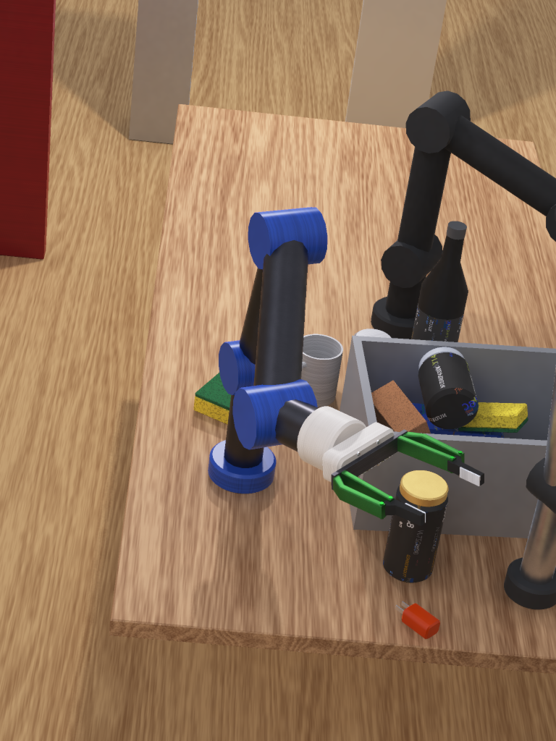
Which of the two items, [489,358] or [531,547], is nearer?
[531,547]

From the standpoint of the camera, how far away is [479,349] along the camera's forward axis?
2.48 meters

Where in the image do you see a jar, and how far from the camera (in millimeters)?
(410, 538), 2208 millimeters

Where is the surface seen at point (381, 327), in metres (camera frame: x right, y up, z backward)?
(0.180, 0.075, -2.788)

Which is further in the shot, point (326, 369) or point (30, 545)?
point (30, 545)

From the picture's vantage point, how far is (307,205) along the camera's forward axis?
10.402 ft

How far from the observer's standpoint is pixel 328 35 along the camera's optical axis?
5.59 m

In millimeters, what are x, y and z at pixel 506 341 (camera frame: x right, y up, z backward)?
(402, 50, -2828)

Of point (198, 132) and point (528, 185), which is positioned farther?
point (198, 132)

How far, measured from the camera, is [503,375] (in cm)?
250.8

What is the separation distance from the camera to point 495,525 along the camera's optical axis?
2.35 metres

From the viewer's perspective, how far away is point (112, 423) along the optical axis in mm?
3545

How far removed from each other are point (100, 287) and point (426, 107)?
1622 millimetres

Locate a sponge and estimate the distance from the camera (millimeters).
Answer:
[498, 417], 2387 millimeters

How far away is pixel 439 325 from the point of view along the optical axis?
258.1cm

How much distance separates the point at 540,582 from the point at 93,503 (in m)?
1.31

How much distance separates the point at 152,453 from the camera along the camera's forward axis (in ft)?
8.01

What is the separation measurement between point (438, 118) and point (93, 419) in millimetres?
1297

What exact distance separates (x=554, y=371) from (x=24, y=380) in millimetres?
1518
